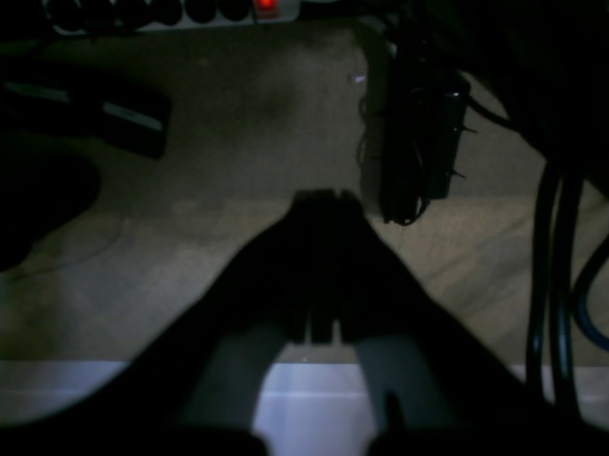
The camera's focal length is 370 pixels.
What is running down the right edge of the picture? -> Those are dark cables or cords hanging down.
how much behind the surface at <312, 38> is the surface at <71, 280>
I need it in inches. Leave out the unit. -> 12.9
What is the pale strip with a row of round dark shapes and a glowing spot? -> It looks like a power strip with a lit red switch.
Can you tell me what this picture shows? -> It is a dim view of a brownish surface with dark cables, black boxy objects and a pale strip around it, and a blurry dark shape in front.
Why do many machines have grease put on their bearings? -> Grease cuts friction and wear so the parts turn smoothly and last longer.
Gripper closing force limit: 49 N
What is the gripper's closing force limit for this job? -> 49 N
